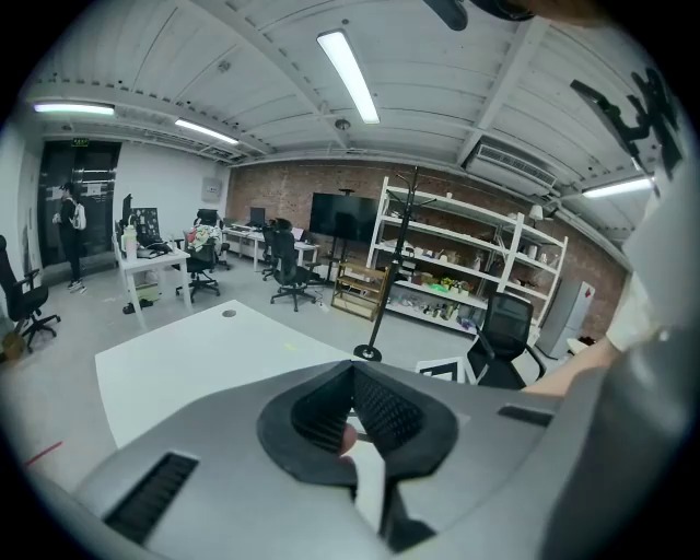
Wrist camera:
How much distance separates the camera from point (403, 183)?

The distance from the camera to point (403, 183) comes out to 2.58 meters.

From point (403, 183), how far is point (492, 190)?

Going straight from point (403, 183) to point (492, 190) covers 1.59 meters.

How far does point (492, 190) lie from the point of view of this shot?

The distance from the camera to point (492, 190) is 2.07 meters.

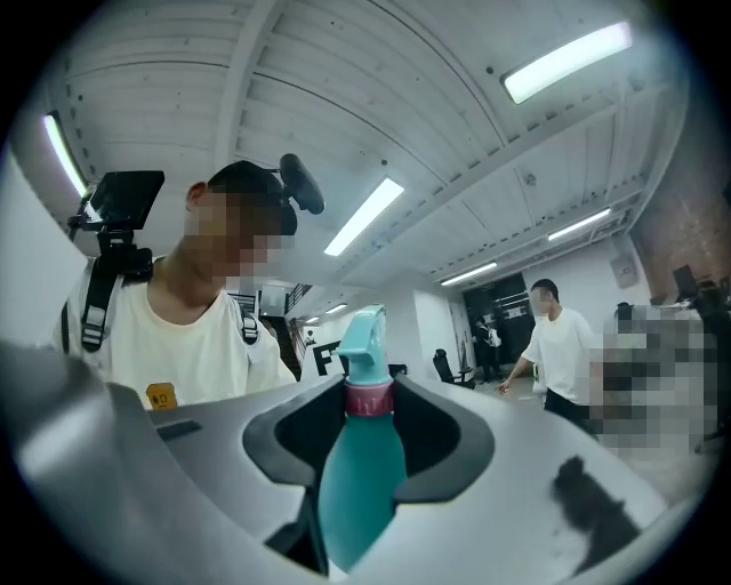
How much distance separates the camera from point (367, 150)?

The distance from the camera to point (367, 150) comes out to 1.25 meters.

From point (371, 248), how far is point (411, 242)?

Going straight from point (371, 248) to point (411, 242) covers 0.67 meters.

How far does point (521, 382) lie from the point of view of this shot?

The distance from the camera to point (521, 382) is 2.89 meters.

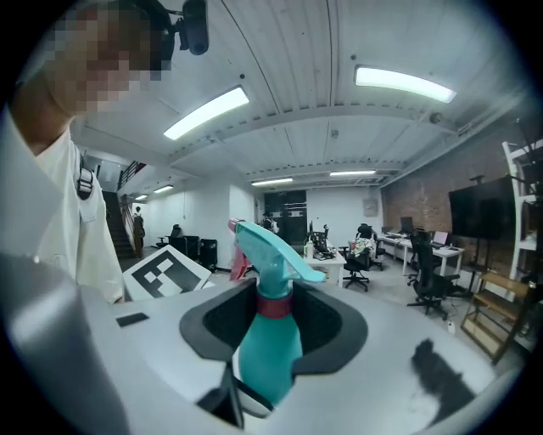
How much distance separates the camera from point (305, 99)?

The distance from the camera to point (305, 99) comes out to 1.31 meters.

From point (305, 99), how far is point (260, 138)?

Going straight from point (305, 99) to point (260, 138) covers 1.12 meters.

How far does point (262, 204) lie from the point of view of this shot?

The distance from the camera to point (262, 204) is 5.26 meters.

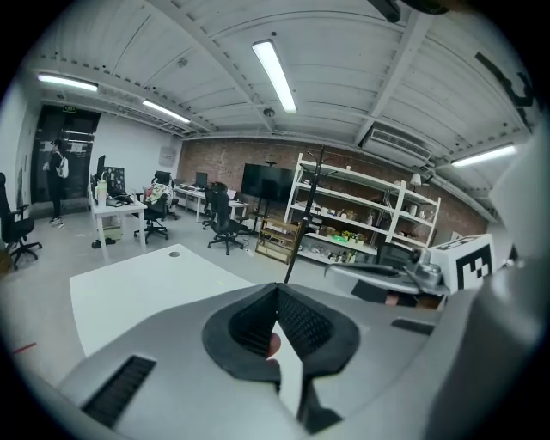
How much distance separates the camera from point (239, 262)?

The distance from the camera to point (239, 262) comes out to 1.99 meters.

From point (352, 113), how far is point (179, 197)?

Going straight from point (352, 113) to point (179, 197) covers 5.56 meters.

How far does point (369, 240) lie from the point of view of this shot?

The distance from the camera to point (369, 240) is 2.50 meters.

